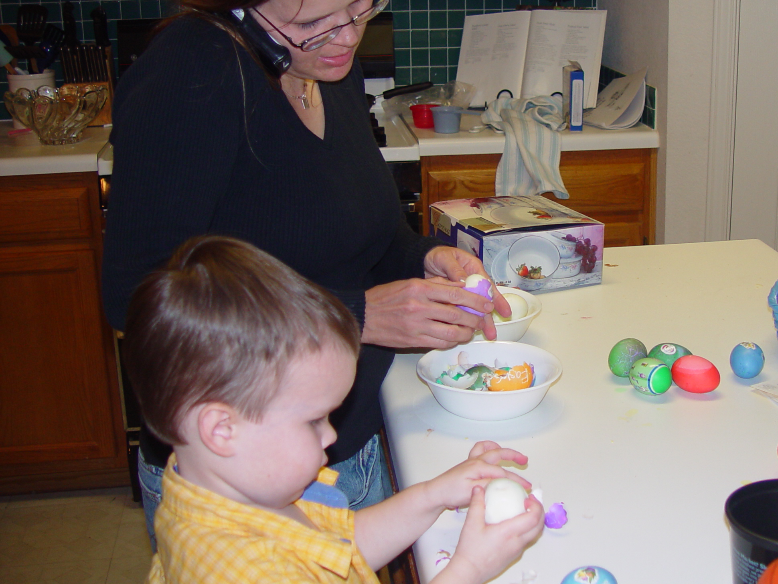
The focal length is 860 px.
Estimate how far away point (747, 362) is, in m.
1.20
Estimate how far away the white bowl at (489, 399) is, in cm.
109.2
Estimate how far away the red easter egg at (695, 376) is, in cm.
115.5
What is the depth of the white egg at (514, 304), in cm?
135.0
